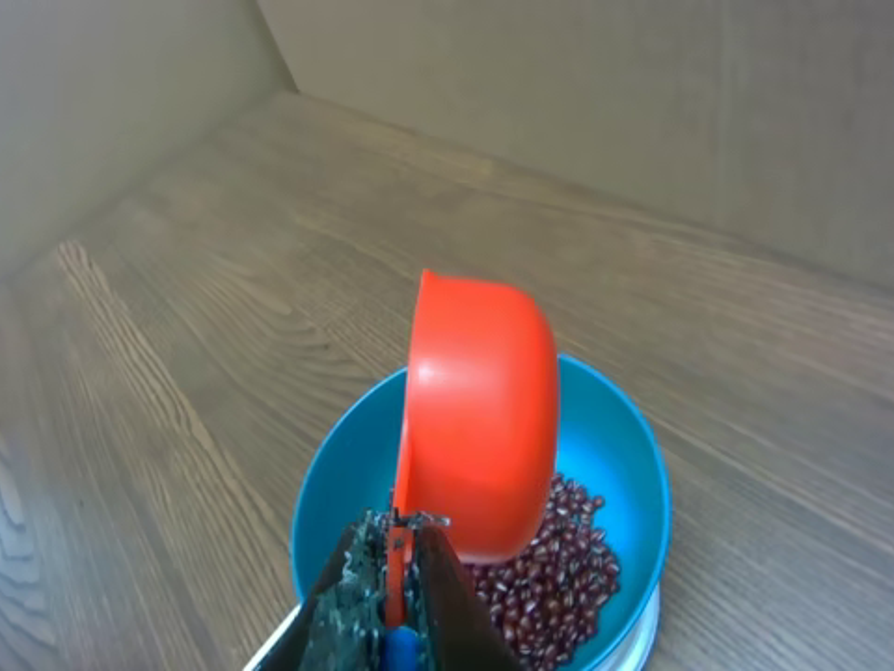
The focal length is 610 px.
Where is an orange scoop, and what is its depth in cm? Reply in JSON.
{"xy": [483, 379], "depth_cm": 12.9}
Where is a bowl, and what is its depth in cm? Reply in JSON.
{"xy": [608, 453], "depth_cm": 29.5}
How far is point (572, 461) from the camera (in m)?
0.316
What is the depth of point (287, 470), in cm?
44.0
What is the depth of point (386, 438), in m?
0.332
